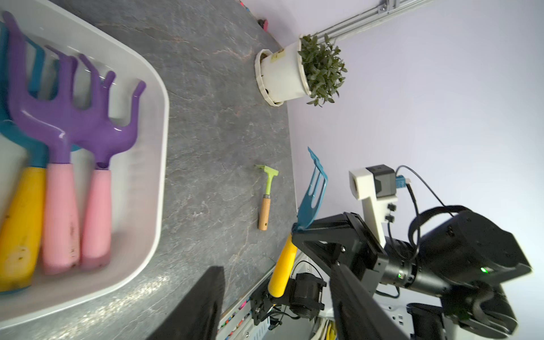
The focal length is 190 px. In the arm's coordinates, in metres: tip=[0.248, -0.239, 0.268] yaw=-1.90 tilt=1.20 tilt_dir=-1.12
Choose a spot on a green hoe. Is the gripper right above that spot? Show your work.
Green hoe: pixel (267, 200)
Where the gripper would land: (89, 246)
Error right in the picture ≈ 0.345 m
Error up in the picture ≈ 0.070 m
Picture right, in the arm's axes = (cos(yaw), sin(yaw)) = (cos(-1.90), sin(-1.90)) = (-0.323, -0.946)
Picture up, in the arm's axes = (-sin(yaw), cos(yaw)) = (0.946, -0.323)
Move = error right * picture right + error up * picture up = 0.345 * (-0.323, -0.946) + 0.070 * (0.946, -0.323) = (-0.045, -0.349) m
Target = tip + move = (0.248, -0.239) + (-0.045, -0.349) = (0.203, -0.588) m
Length of the move = sqrt((-0.045)^2 + (-0.349)^2) = 0.352 m
Lined up (within 0.02 m)? 0.352 >= 0.02, so no
